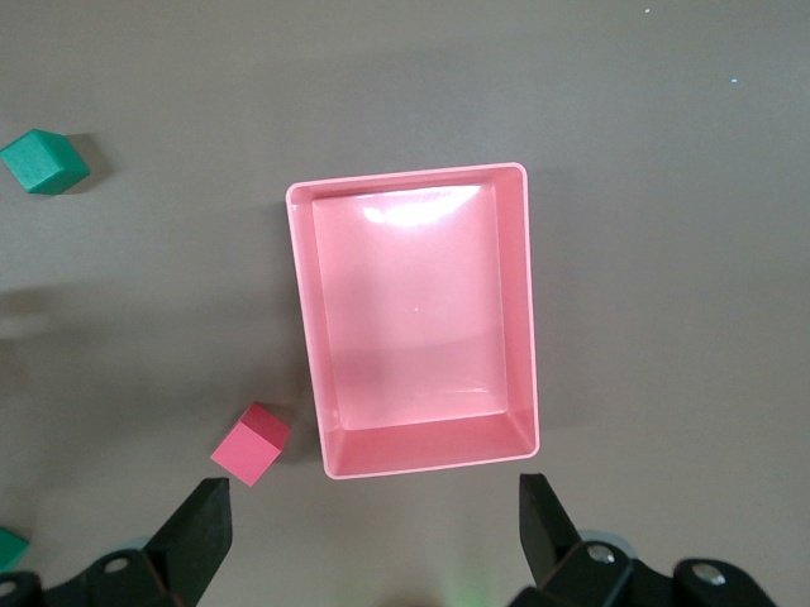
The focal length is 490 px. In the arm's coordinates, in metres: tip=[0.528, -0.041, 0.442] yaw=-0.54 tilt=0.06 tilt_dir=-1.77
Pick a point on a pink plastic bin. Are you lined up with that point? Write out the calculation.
Pink plastic bin: pixel (532, 380)
Where the gripper would land: (387, 290)
Offset right in the picture ~ 0.159 m
Offset up in the picture ~ -0.090 m
Picture right, in the arm's axes = (cos(yaw), sin(yaw)) = (cos(-0.54), sin(-0.54)) = (0.858, -0.514)
Picture up, in the arm's axes = (-sin(yaw), cos(yaw)) = (0.514, 0.858)
Move = offset right * picture right + offset up * picture up = 0.159 * (0.858, -0.514) + (-0.090) * (0.514, 0.858) = (0.090, -0.159) m
Goal = tip + move = (0.528, -0.041) + (0.090, -0.159) = (0.618, -0.200) m
Distance to move = sqrt(0.090**2 + (-0.159)**2) = 0.183 m
Lined up (within 0.02 m)? 0.183 >= 0.02, so no
